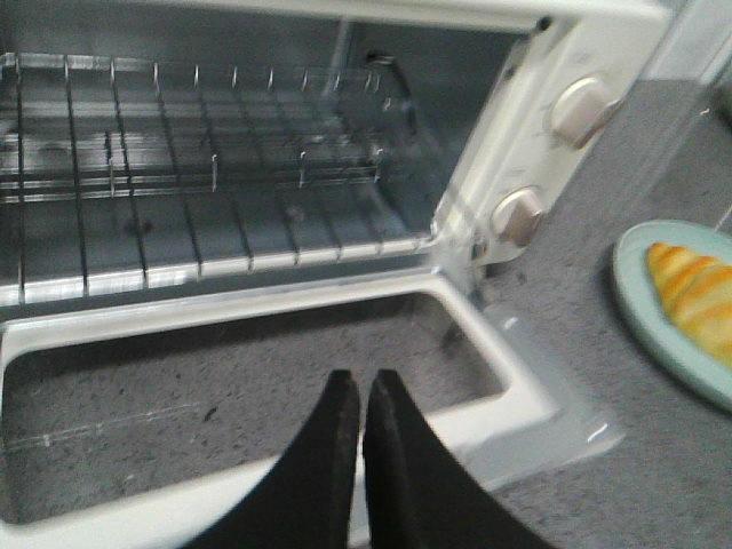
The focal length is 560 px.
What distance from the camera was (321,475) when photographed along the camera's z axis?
0.07 meters

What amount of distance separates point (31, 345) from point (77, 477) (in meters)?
0.06

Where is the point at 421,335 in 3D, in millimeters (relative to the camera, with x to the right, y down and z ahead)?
(35, 56, 360)

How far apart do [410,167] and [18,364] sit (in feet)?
0.88

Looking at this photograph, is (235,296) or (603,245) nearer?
(235,296)

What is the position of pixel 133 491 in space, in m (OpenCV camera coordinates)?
(-0.106, 0.110, 0.257)

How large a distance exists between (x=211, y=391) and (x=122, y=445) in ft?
0.16

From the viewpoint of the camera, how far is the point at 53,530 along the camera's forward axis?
215 millimetres

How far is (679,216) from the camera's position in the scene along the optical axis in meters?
0.54

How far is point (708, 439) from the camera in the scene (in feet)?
1.17

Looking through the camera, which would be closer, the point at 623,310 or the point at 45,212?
the point at 45,212

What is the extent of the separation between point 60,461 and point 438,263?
22.9cm

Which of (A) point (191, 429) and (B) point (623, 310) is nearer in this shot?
(A) point (191, 429)

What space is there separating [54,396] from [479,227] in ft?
0.84

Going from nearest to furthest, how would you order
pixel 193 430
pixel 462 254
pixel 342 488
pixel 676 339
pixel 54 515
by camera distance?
1. pixel 342 488
2. pixel 54 515
3. pixel 193 430
4. pixel 462 254
5. pixel 676 339

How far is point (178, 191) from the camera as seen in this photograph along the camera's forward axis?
368 mm

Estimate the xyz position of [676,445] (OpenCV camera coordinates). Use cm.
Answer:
(18.9, 12.0, 34.5)

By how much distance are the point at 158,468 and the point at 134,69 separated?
289 millimetres

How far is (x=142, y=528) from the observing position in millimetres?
220

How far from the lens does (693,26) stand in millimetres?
788

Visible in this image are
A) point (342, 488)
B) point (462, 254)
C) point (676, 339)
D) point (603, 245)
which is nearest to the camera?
point (342, 488)

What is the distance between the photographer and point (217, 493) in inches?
9.38

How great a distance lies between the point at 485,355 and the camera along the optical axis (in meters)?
0.35
